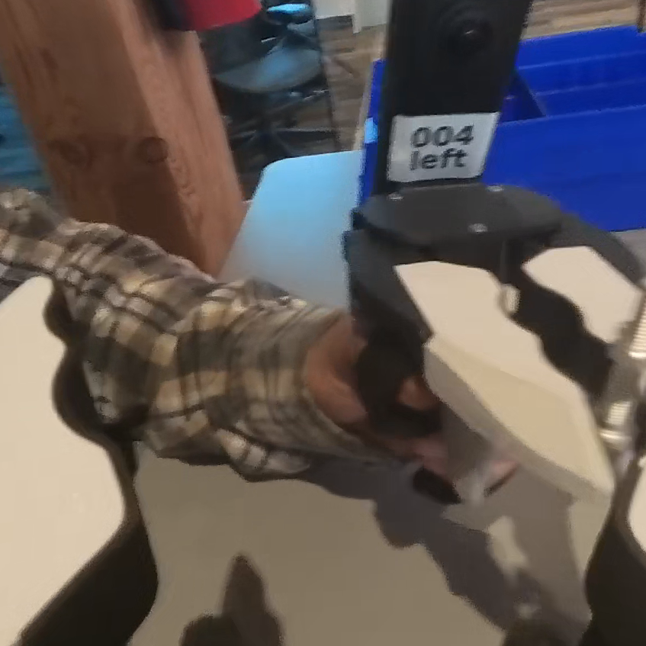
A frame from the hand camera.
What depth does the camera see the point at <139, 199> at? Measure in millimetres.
I'd say 766 millimetres.

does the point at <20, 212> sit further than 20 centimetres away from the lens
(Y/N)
Y

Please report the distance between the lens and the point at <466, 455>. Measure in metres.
The depth is 0.175 metres.

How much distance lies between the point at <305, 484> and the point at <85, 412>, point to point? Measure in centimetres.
Around 24.0 centimetres.

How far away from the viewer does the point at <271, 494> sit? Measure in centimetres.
Looks like 33.1 centimetres.

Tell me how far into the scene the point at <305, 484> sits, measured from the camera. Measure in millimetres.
It's about 332 millimetres away.

